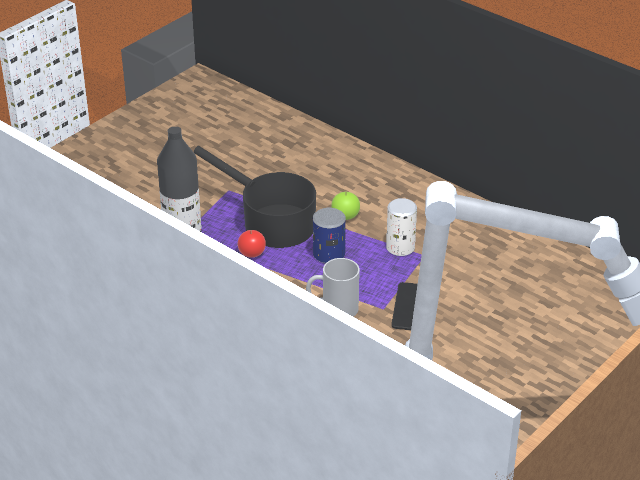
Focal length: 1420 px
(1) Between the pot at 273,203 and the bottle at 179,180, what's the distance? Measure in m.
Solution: 0.33 m
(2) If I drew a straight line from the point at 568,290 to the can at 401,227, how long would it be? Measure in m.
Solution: 0.40 m
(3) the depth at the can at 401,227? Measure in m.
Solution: 3.20 m
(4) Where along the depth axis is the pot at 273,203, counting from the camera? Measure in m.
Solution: 3.40 m
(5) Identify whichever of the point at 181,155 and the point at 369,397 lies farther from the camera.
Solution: the point at 181,155
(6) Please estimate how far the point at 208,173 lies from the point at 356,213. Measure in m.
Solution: 0.41 m
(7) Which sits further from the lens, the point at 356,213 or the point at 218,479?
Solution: the point at 356,213
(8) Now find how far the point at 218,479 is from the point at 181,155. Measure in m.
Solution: 0.76 m
